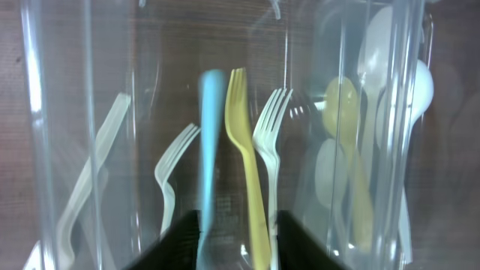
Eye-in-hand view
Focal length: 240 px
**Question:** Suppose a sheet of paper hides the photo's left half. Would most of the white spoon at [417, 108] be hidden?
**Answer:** no

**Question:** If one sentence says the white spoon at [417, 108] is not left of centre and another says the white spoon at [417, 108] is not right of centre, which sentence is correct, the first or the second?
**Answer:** the first

